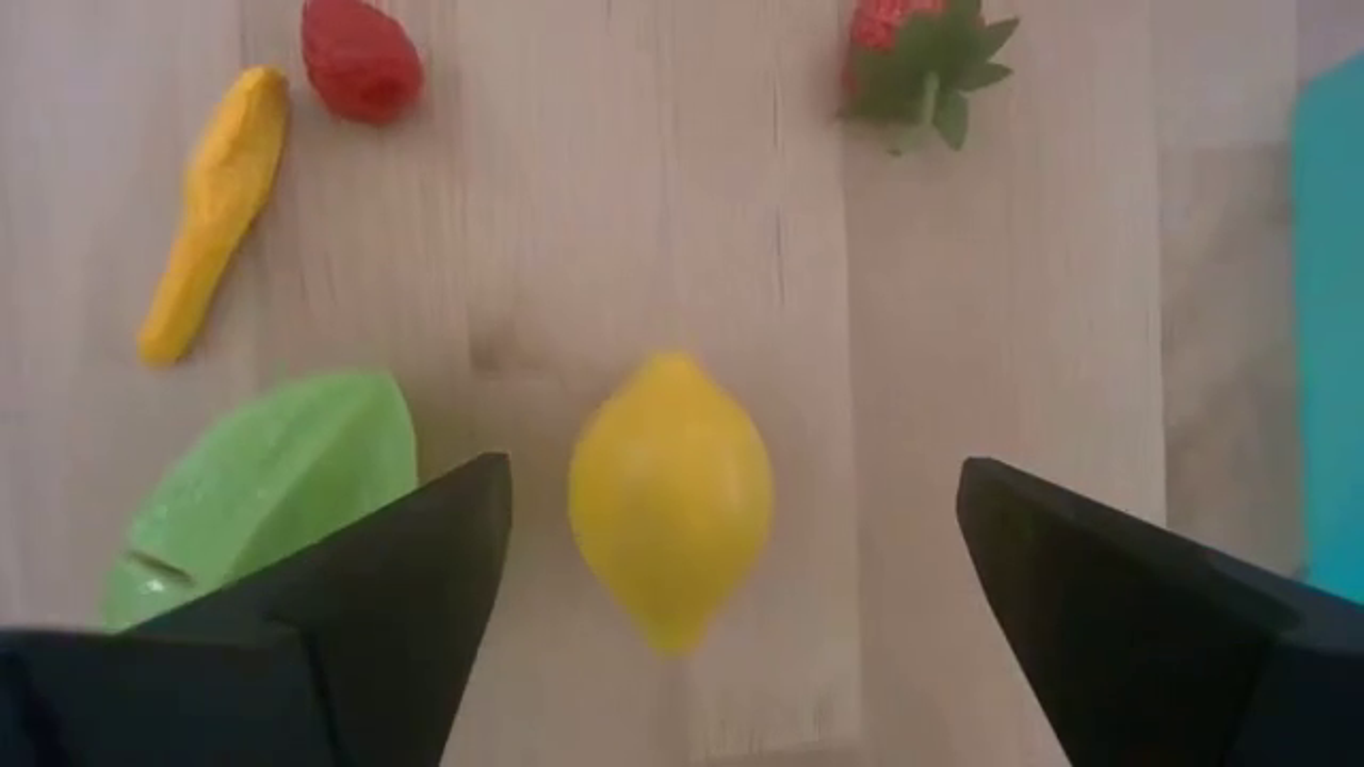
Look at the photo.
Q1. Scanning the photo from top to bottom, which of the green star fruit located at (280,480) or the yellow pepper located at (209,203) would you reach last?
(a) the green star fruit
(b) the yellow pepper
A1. (a)

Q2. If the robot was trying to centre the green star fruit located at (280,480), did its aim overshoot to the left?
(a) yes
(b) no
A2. (b)

